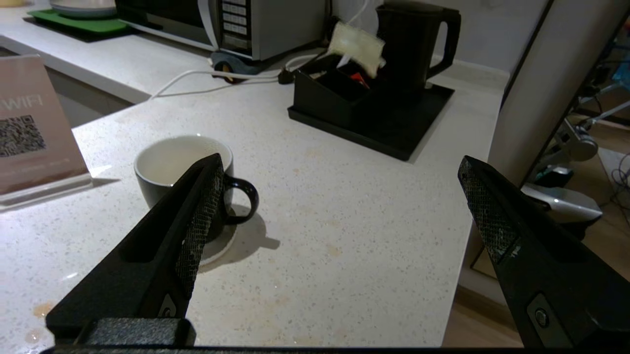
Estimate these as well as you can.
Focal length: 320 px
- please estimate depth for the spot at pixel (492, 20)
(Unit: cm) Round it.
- 79 cm
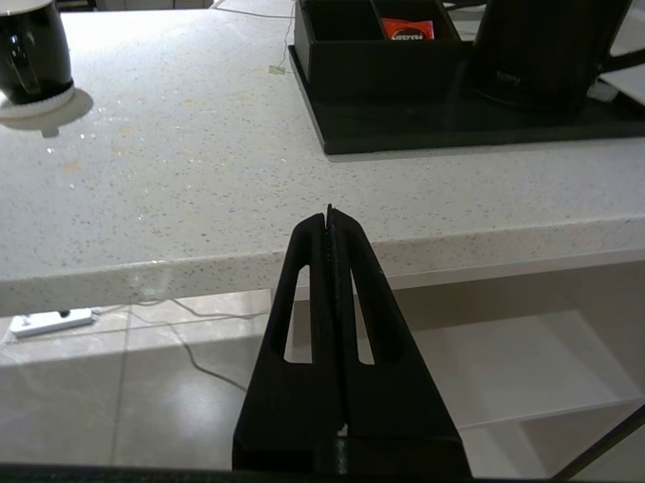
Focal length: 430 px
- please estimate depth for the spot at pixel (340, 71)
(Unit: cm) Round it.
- 45 cm
